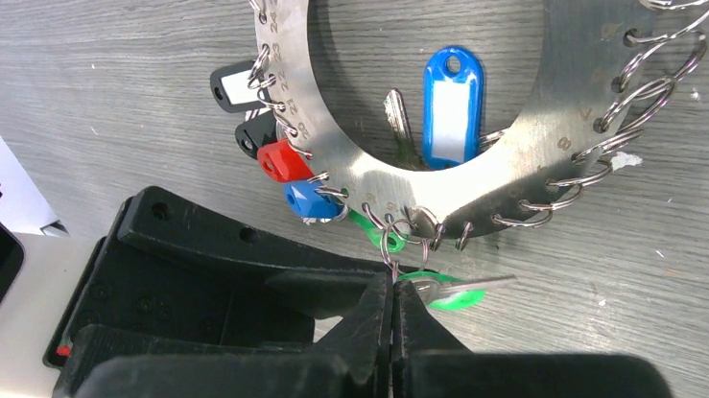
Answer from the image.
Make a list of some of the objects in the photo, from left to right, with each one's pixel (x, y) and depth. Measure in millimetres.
1. black key tag: [228, 84]; 208 mm
2. red key tag: [278, 160]; 199 mm
3. silver key: [406, 156]; 176 mm
4. blue key tag: [453, 102]; 149 mm
5. metal key ring plate: [584, 47]; 112 mm

